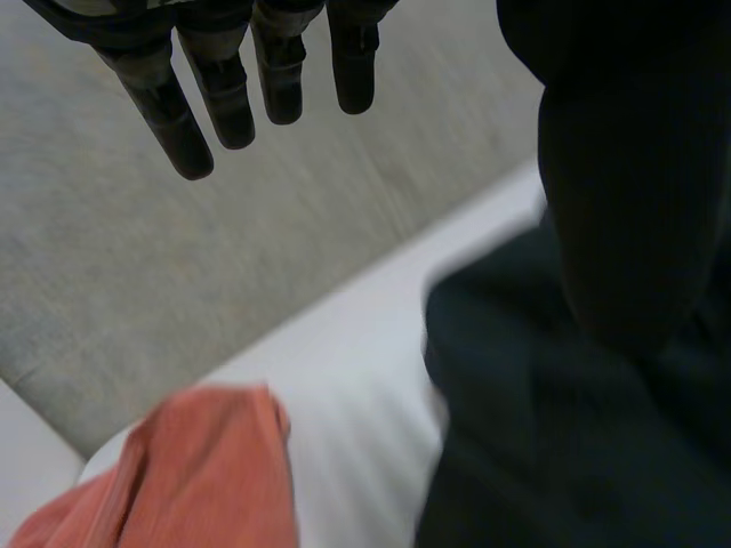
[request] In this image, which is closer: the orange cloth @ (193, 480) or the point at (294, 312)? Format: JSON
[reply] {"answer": "orange cloth @ (193, 480)"}
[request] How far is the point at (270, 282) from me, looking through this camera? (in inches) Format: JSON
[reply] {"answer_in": 26.2}
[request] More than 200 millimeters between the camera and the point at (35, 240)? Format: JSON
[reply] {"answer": true}
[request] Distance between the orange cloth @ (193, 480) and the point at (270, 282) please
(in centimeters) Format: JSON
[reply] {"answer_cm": 38.9}
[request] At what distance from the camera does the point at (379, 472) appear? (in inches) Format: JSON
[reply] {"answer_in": 12.6}
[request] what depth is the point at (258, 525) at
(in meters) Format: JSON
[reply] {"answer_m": 0.278}
